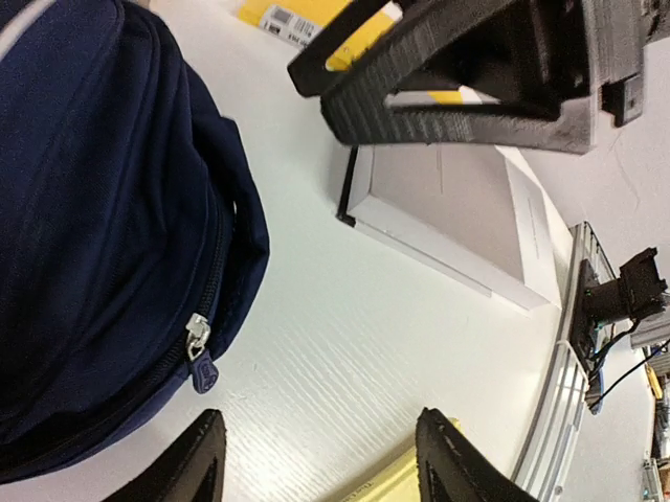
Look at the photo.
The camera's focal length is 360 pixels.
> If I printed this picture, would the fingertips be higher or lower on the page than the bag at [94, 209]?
lower
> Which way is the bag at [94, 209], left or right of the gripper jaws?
left
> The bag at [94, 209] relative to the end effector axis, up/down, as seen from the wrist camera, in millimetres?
up 46
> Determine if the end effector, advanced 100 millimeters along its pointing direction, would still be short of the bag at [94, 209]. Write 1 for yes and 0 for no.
0
